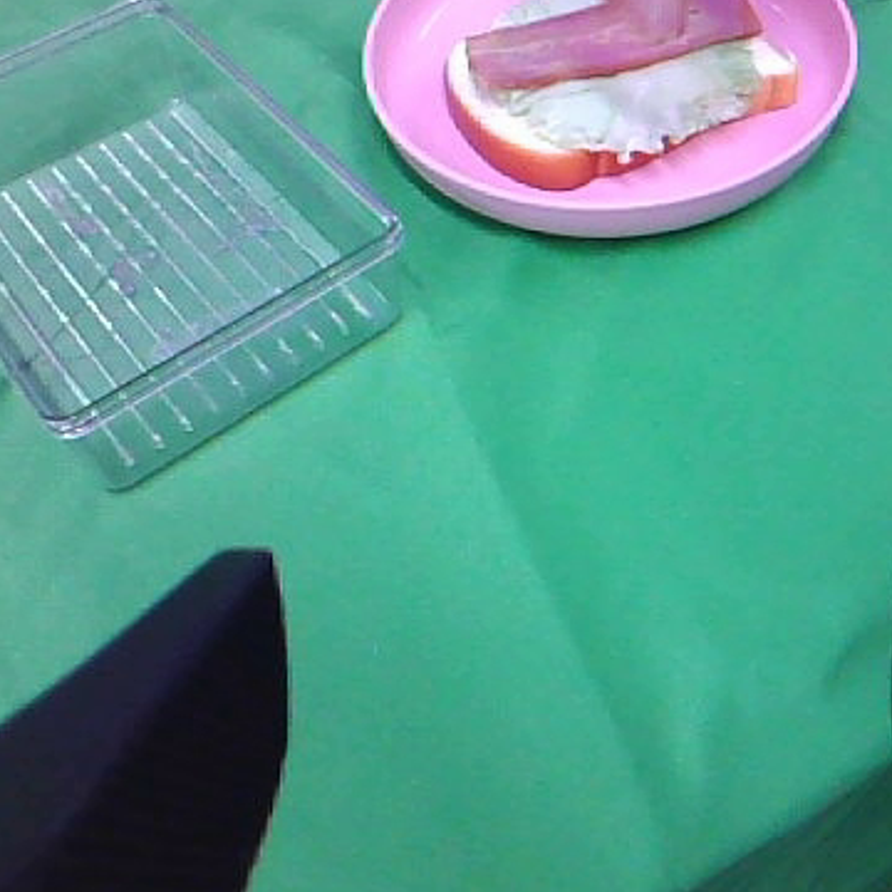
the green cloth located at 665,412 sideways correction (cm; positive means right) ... 3.3
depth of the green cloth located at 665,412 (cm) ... 43.4
